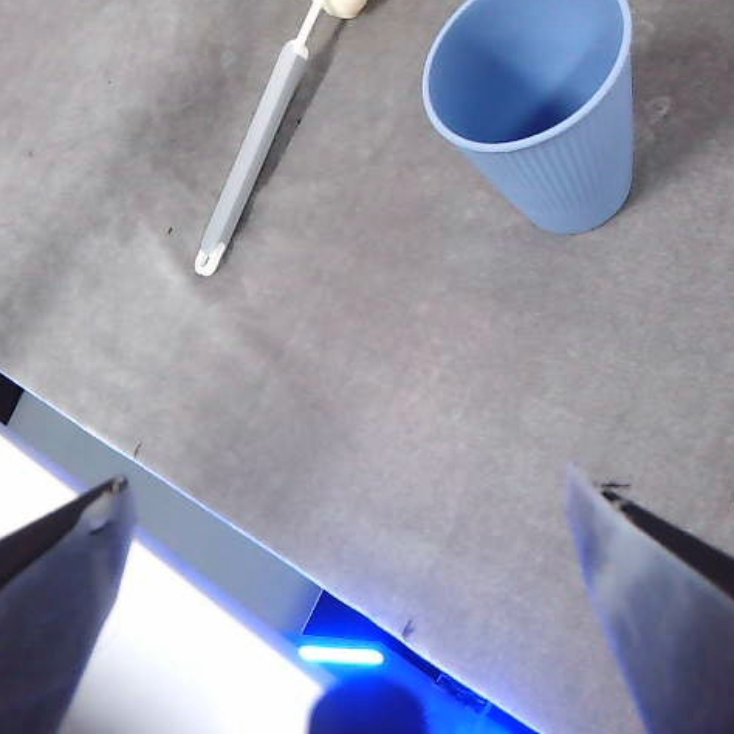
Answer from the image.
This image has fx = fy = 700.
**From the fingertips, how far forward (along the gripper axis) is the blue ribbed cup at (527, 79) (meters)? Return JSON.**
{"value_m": 0.243}

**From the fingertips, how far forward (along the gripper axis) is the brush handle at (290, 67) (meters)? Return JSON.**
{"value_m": 0.384}

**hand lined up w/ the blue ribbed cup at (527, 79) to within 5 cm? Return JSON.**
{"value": false}

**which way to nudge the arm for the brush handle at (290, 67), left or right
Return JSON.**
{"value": "left"}

